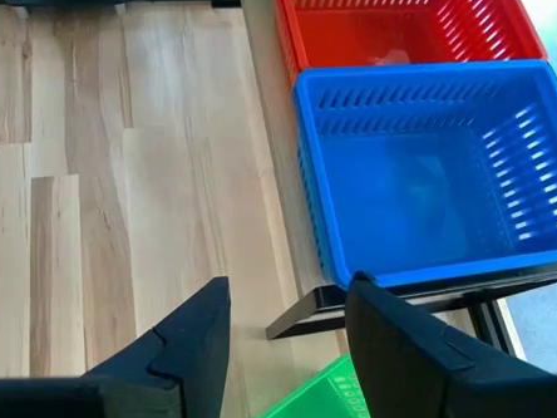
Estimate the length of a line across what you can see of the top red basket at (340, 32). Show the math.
True size ≈ 17.6 cm
Edge pixels: (281, 39), (528, 17)
Apparent size = √((528 − 281)² + (39 − 17)²) = 248 px
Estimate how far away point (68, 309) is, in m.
0.358
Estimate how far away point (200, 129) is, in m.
0.440
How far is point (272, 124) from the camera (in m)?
0.273
